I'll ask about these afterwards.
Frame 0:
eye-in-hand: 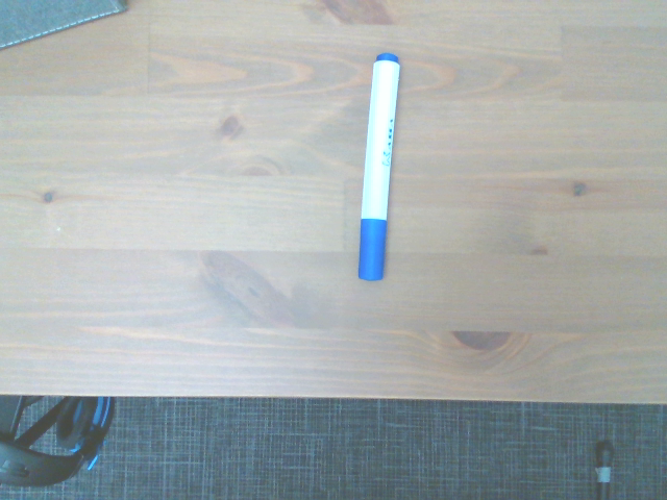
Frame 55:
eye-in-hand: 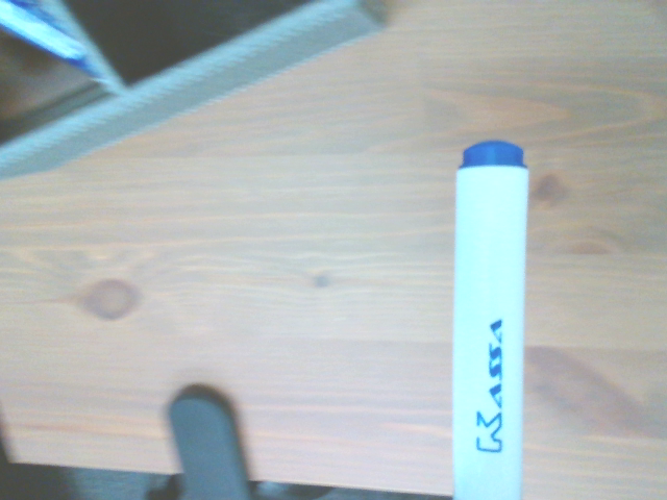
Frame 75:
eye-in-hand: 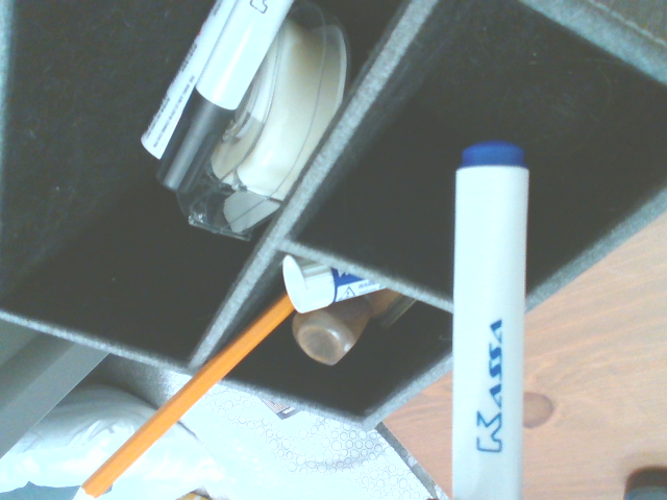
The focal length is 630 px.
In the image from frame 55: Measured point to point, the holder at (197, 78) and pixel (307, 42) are 4.3 centimetres apart.
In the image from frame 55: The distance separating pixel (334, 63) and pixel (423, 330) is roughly 13.0 centimetres.
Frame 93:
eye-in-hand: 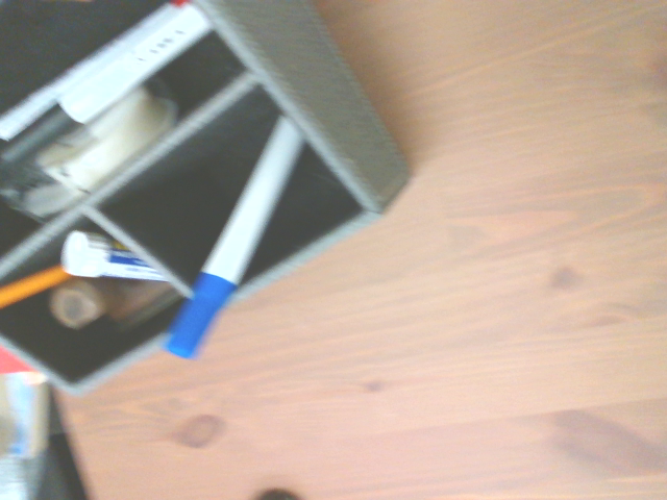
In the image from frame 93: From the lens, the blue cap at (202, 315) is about 24.4 centimetres away.
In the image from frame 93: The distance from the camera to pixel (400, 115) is 30.5 centimetres.
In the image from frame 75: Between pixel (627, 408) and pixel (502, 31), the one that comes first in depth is pixel (502, 31).
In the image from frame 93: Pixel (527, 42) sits 28.4 centimetres from the camera.
